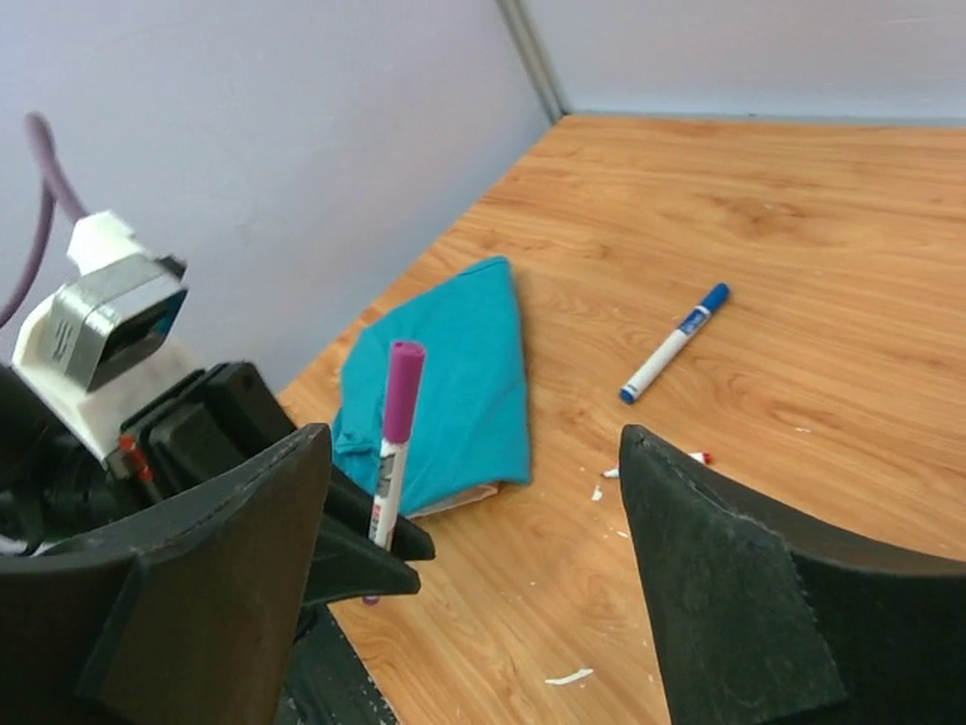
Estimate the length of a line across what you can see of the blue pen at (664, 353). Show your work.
Physical size ~ 14.4 cm
Edge pixels: (623, 400), (726, 285)
Size in pixels = sqrt((726 - 623)**2 + (400 - 285)**2) = 154 px
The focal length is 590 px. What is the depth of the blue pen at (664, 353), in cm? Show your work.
Depth = focal length * physical size / size in pixels = 590 * 14.4 / 154 = 55.2 cm
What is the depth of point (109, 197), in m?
0.66
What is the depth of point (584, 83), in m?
0.89
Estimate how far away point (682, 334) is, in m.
0.52
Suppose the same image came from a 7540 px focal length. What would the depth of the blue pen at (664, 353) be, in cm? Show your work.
Depth = focal length * physical size / size in pixels = 7540 * 14.4 / 154 = 705.0 cm
